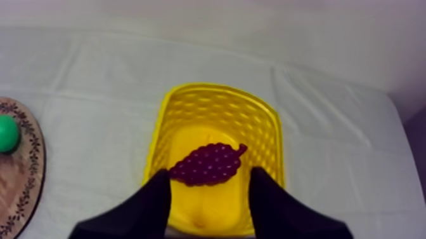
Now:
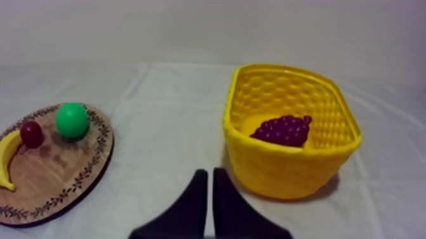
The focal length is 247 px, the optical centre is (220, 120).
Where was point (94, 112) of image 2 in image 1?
[24, 115]
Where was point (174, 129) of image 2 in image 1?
[103, 140]
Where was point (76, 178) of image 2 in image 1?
[17, 203]
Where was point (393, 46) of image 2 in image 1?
[364, 44]
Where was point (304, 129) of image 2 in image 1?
[235, 164]
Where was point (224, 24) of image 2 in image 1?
out of view
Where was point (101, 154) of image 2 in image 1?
[35, 176]
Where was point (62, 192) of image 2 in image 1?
[8, 219]
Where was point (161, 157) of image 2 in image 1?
[91, 177]
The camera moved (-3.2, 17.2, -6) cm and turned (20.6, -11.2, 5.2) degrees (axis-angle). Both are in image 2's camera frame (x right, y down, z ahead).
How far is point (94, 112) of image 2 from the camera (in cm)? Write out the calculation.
In image 1: (24, 115)
Lens distortion: too large to triangulate
Depth ≈ 45.2 cm
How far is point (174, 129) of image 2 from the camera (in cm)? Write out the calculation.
In image 1: (103, 140)
Lens distortion: too large to triangulate
Depth ≈ 44.2 cm
